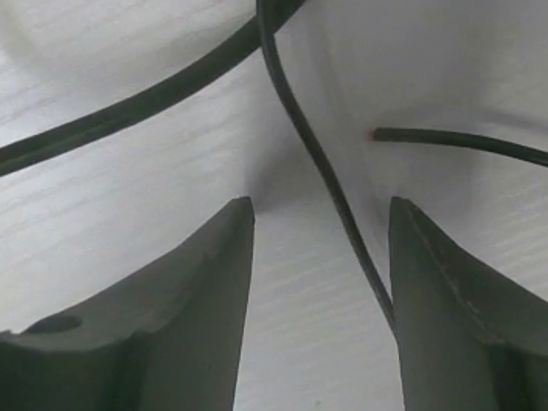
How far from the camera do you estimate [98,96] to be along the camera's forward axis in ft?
0.482

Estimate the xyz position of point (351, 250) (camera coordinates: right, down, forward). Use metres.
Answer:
(0.021, 0.012, 0.159)

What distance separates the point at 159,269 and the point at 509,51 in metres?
0.087

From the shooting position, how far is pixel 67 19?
138 mm

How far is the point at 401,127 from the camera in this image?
14.0 centimetres

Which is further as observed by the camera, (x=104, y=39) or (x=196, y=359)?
(x=104, y=39)

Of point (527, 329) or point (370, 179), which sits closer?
point (527, 329)

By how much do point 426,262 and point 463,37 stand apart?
0.178ft

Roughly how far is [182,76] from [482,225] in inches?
3.22

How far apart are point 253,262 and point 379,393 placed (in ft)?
0.189

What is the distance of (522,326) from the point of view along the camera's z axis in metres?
0.077

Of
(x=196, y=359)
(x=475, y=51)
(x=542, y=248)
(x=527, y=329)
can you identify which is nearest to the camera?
(x=527, y=329)

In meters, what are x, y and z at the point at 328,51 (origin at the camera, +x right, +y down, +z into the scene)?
(0.012, -0.035, 0.133)

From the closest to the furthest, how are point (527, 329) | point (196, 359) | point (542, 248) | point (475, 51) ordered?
point (527, 329), point (196, 359), point (475, 51), point (542, 248)

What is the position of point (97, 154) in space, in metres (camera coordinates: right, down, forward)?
(-0.044, -0.013, 0.155)

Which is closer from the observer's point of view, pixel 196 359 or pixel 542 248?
pixel 196 359

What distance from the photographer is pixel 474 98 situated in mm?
134

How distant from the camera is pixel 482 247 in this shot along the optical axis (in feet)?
0.503

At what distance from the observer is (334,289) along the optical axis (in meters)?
0.166

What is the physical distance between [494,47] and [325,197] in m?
0.054

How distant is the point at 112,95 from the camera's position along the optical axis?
146mm

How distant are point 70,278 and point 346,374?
0.275 ft

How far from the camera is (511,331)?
7.4 centimetres
